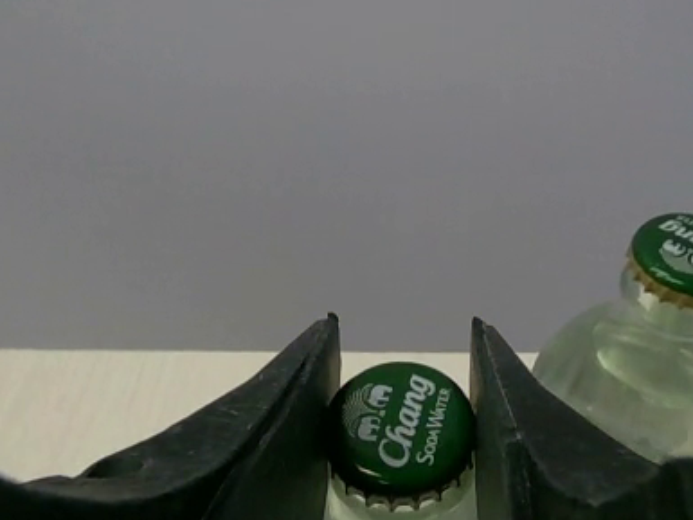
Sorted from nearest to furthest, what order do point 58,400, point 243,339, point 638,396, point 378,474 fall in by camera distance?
point 378,474 < point 638,396 < point 58,400 < point 243,339

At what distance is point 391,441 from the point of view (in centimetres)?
12.1

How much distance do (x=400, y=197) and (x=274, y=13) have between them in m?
0.14

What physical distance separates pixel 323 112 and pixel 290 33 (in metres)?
0.05

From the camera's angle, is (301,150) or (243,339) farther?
(243,339)

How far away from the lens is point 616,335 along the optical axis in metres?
0.18

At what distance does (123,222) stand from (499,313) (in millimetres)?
274

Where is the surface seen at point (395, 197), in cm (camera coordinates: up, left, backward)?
(4.1, -3.2, -45.9)

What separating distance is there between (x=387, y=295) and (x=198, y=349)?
165 millimetres

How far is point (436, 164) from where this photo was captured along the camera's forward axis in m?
0.44

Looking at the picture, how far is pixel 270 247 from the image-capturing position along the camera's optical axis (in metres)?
0.50

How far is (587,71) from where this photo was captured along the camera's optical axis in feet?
1.26

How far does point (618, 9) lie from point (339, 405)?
317 mm

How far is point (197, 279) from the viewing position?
52.6cm

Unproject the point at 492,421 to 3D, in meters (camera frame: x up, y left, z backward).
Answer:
(-0.021, -0.019, -0.089)

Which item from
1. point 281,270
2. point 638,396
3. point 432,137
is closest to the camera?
point 638,396

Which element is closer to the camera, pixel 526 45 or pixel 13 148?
pixel 526 45

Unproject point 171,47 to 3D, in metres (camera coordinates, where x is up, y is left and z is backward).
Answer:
(0.118, 0.096, -0.403)

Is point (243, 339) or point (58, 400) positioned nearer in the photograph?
point (58, 400)

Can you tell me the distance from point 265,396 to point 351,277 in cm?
41.2

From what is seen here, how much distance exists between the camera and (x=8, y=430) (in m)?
0.34

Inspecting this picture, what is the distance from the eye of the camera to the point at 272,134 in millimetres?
435

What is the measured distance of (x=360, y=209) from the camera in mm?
469
